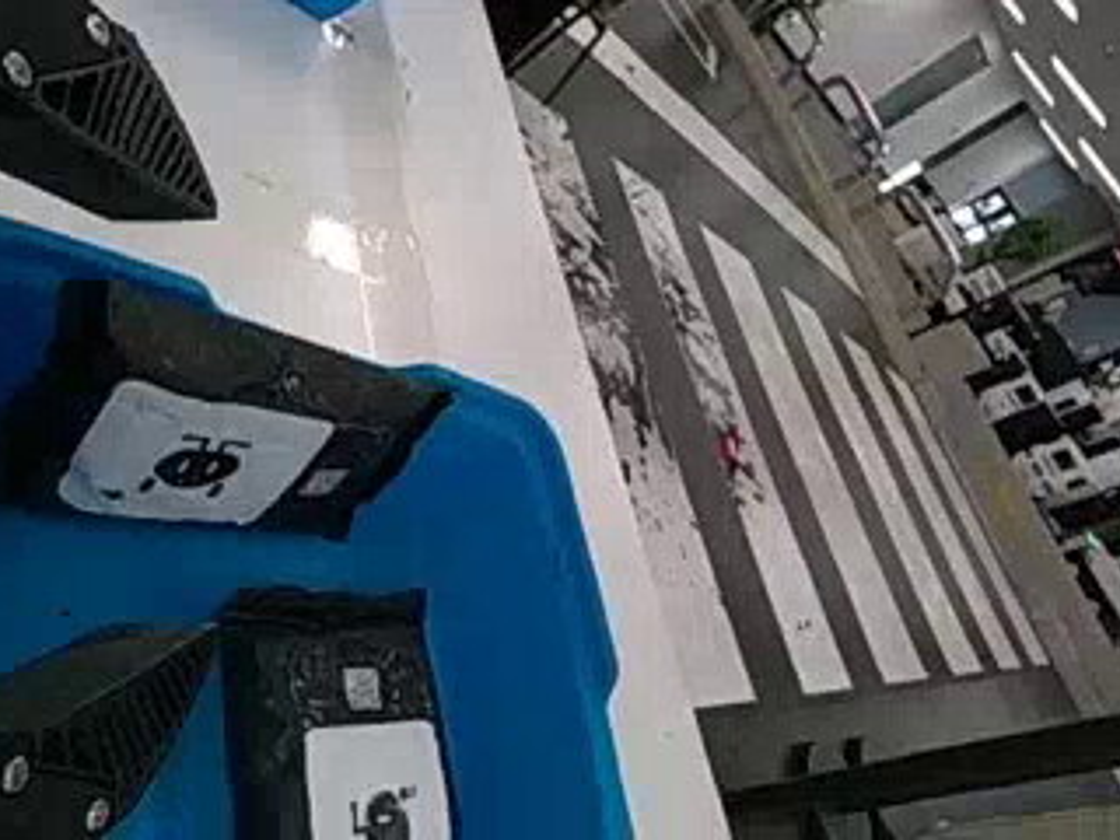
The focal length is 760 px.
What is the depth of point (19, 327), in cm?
20.3
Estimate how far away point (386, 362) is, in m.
0.395
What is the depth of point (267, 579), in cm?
28.3
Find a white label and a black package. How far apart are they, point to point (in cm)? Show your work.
White label: pixel (376, 778), depth ≈ 24.3 cm
Black package: pixel (330, 680), depth ≈ 24.9 cm
Gap in the image plane ≈ 3.4 cm
Depth gap = 24.9 − 24.3 = 0.6 cm
Total distance = √(gap in the image plane² + depth gap²) = √(3.4² + 0.6²) = 3.5 cm
